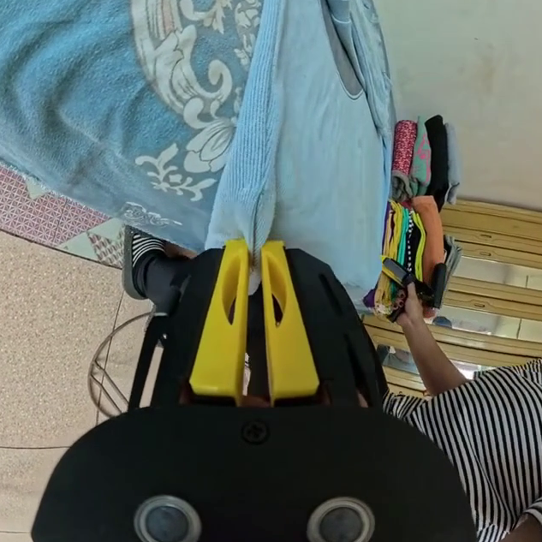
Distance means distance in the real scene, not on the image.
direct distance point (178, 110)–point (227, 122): 0.03 m
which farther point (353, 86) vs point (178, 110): point (353, 86)
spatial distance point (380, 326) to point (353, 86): 1.80 m
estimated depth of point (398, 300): 0.81 m
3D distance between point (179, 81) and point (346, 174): 0.31 m
